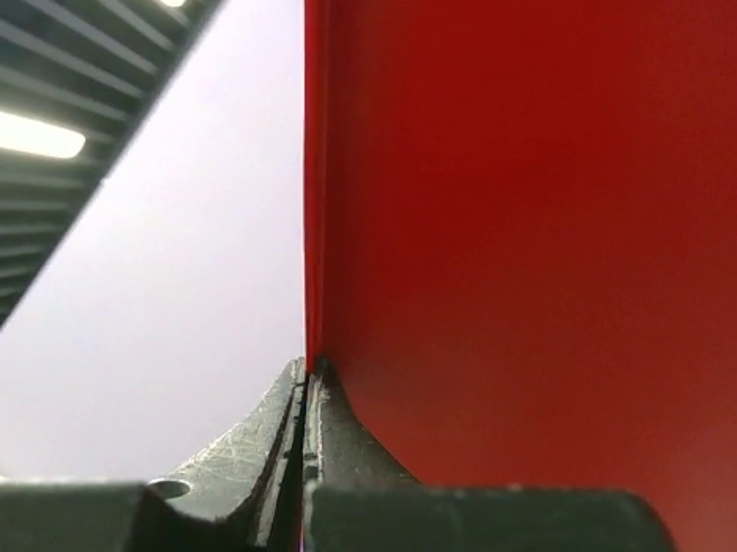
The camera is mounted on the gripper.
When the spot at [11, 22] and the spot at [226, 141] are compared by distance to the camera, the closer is the spot at [226, 141].
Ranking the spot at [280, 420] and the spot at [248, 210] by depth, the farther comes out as the spot at [248, 210].
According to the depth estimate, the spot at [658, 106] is 13.7cm from the camera.
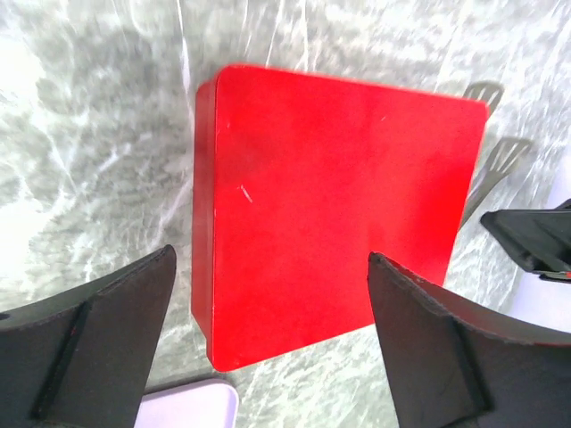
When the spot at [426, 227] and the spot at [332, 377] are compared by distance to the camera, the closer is the spot at [426, 227].
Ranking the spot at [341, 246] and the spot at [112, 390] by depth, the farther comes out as the spot at [341, 246].
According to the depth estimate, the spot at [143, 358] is 11.4cm from the camera.
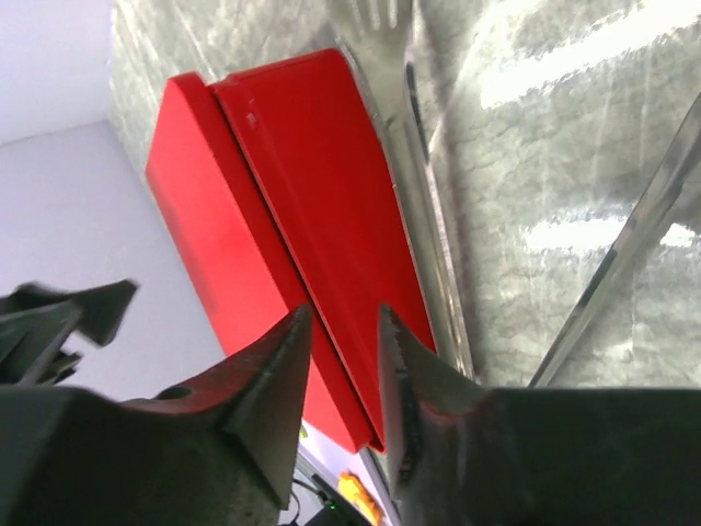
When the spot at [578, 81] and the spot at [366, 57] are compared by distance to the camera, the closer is the spot at [578, 81].
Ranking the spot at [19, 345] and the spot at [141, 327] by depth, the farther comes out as the spot at [141, 327].
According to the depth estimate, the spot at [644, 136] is 12.0cm from the camera.
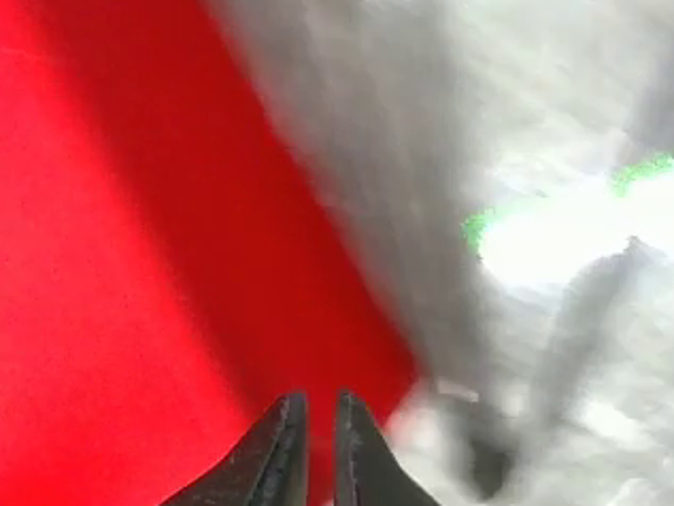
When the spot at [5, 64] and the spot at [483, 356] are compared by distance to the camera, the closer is the spot at [5, 64].
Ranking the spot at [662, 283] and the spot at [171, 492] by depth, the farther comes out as the spot at [662, 283].
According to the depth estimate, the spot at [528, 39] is 21.4cm from the camera.
